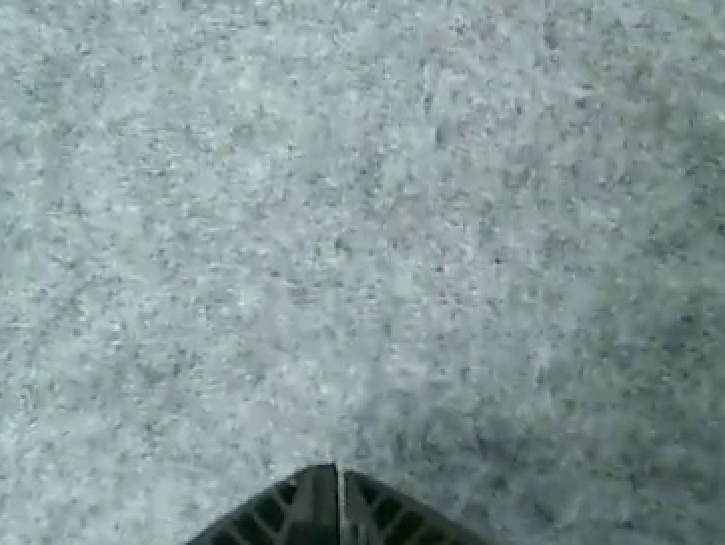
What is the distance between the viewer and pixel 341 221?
0.171m

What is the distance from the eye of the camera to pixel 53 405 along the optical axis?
0.163 metres

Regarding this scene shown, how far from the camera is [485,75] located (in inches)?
7.04

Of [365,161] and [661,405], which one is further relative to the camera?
[365,161]

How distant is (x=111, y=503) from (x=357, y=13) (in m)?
0.106

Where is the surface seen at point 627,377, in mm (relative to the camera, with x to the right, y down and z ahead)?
(46, 18, 156)

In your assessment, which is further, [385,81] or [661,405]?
[385,81]

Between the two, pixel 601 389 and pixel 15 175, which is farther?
pixel 15 175

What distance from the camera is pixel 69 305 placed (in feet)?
0.556

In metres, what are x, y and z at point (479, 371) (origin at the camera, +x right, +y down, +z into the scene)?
(0.021, 0.018, 0.158)

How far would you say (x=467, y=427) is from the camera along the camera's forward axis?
155mm

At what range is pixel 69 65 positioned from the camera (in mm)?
187

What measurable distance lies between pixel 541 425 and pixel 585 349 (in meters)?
0.016

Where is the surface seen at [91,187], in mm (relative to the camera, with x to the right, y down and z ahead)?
(-52, -16, 178)

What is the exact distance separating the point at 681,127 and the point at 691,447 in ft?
0.199

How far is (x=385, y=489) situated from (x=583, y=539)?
0.045 m

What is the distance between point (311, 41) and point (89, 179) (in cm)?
5.1

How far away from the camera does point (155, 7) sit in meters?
0.191

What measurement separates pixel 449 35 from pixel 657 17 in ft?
0.134

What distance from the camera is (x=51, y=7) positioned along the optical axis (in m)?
0.193

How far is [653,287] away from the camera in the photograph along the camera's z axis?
0.161 meters
